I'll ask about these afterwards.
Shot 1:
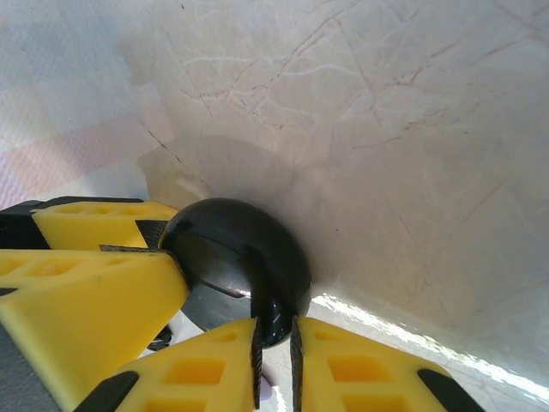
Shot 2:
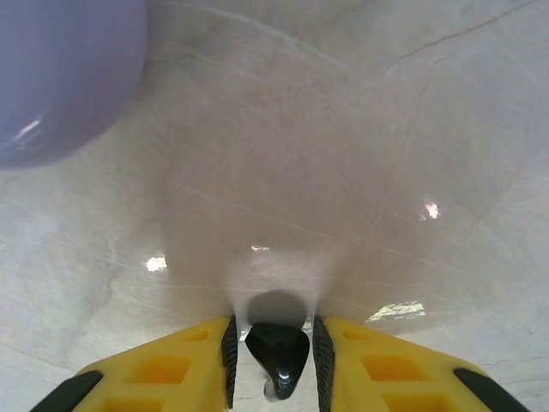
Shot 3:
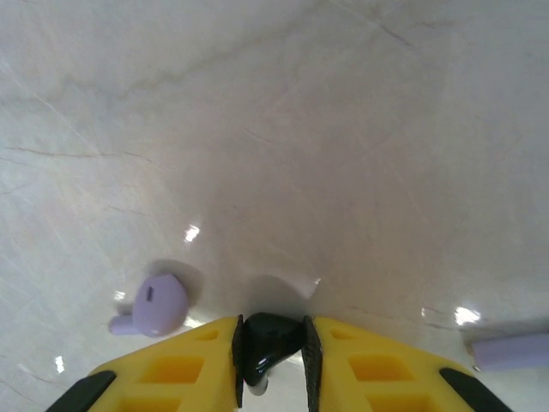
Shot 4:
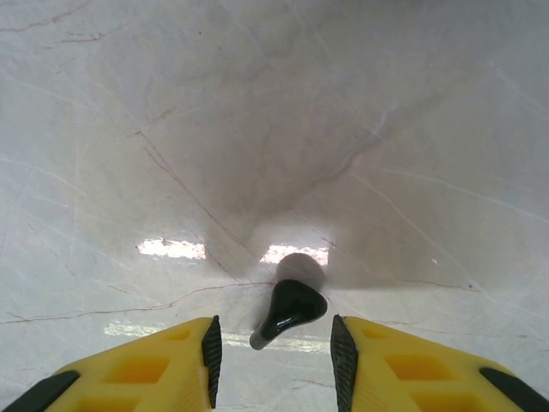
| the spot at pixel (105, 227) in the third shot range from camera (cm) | 9.5 |
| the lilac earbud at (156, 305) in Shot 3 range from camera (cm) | 9.1 |
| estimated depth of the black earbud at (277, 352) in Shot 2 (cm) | 8.5 |
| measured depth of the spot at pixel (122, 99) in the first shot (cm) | 11.8 |
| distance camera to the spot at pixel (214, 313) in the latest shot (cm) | 11.3 |
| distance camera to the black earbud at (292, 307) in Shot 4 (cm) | 9.6 |
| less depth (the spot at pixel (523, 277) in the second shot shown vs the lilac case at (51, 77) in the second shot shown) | lilac case at (51, 77) in the second shot shown |
